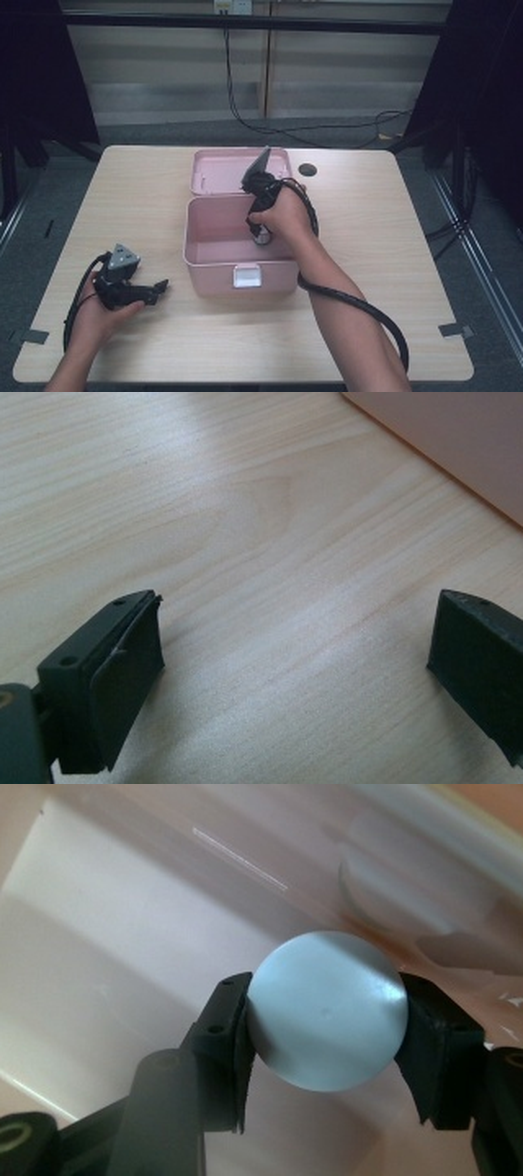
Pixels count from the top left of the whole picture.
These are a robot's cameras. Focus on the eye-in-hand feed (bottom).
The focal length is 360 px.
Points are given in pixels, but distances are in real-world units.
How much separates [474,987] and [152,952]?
5.51 inches

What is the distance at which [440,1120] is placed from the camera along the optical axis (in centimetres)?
7.3

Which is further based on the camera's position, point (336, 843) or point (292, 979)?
point (336, 843)

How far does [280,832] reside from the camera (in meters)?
0.144

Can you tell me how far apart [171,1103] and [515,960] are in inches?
5.83

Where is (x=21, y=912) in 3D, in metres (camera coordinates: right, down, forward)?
(-0.105, -0.030, 0.166)

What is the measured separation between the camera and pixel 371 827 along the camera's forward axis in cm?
14.0

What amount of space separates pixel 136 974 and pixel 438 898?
134mm

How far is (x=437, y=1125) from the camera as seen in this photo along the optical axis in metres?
0.074

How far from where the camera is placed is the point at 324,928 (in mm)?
148

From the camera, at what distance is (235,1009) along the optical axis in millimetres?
84

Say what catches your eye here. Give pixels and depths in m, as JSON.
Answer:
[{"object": "pale ball", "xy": [327, 1009], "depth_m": 0.086}]

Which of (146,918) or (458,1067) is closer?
(458,1067)

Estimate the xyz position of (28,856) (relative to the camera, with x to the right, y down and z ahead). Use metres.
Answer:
(-0.100, -0.053, 0.161)

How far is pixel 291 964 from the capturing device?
8.8 cm

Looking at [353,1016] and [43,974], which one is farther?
[43,974]

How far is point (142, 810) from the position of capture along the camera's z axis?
15.1 cm

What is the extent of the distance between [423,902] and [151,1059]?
12.3cm
